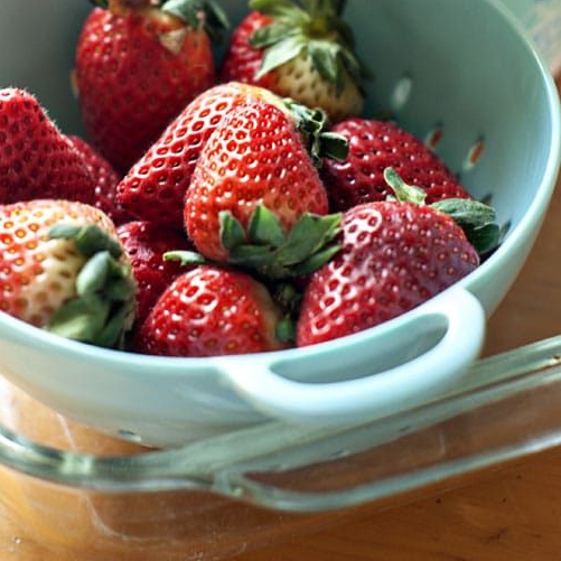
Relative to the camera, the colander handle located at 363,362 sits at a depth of 39 centimetres.
